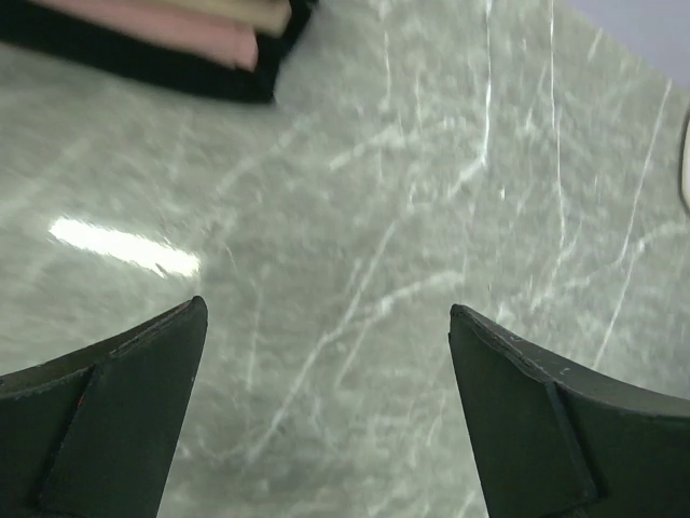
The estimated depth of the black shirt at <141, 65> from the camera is 29.7 cm.
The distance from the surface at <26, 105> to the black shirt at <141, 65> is 8.1 cm.
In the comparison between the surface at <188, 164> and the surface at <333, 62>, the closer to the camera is the surface at <188, 164>.
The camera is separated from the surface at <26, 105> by 28.5 cm.
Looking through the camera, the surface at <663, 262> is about 54.8 cm away.
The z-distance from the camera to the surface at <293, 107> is 36.4 cm.
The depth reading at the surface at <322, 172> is 36.8 cm.
